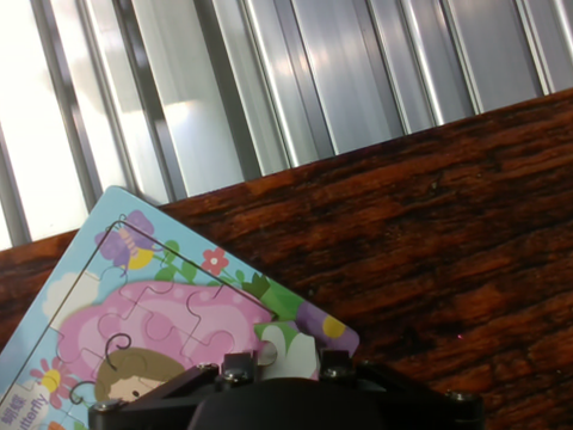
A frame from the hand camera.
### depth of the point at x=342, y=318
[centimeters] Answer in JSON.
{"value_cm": 27.5}

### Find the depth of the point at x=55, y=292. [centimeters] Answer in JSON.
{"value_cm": 26.8}

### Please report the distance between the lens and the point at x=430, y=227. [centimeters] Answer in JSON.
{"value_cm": 27.8}

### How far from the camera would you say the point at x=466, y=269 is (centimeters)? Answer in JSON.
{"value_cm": 27.8}

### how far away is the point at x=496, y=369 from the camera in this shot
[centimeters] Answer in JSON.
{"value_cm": 27.7}

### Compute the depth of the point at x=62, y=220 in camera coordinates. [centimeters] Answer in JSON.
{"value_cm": 27.5}

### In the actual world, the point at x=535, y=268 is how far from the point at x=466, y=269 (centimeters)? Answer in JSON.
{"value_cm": 3.6}

